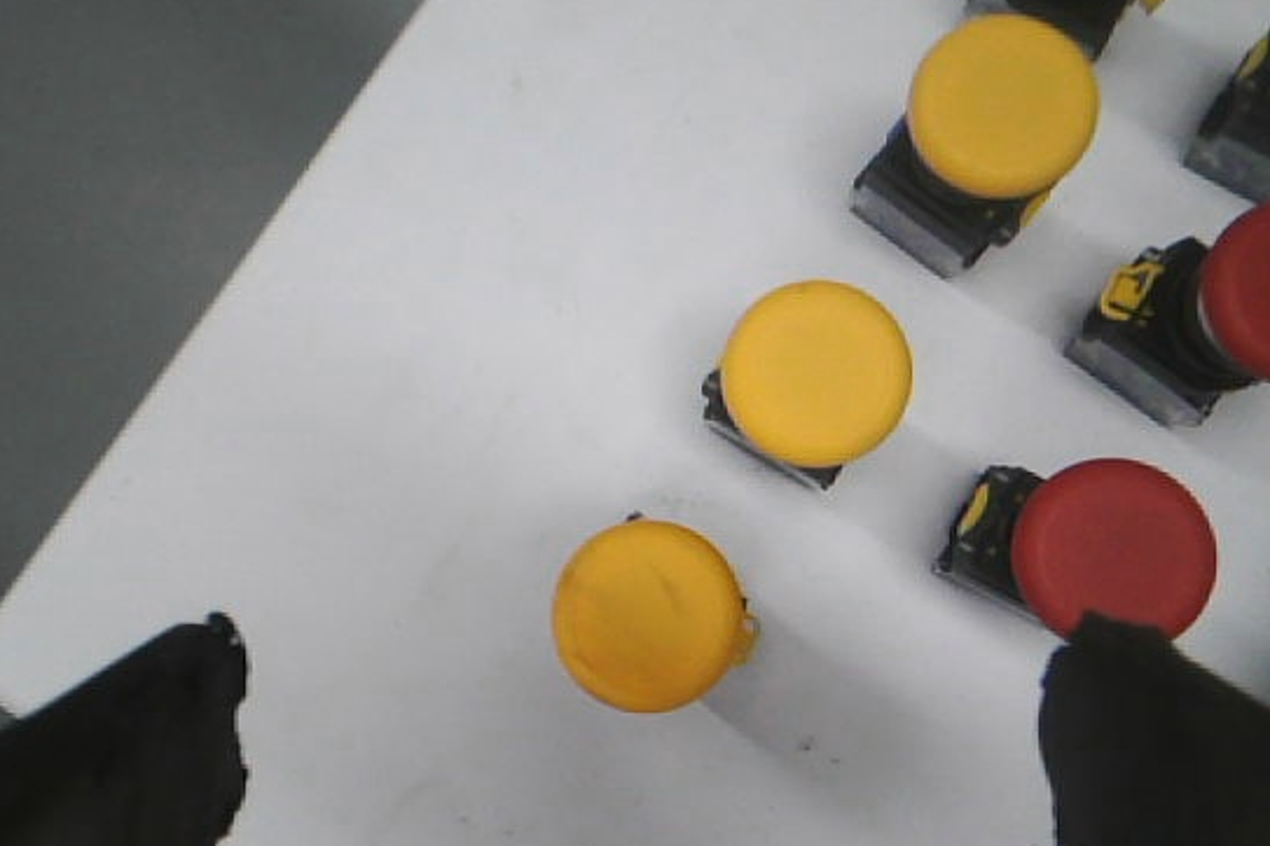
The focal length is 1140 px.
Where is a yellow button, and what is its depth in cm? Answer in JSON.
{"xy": [1004, 103], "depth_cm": 23.2}
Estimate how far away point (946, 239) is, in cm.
27.6
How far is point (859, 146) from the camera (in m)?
0.307
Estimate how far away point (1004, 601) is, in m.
0.270
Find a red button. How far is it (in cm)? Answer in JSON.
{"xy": [1112, 541], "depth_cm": 22.1}
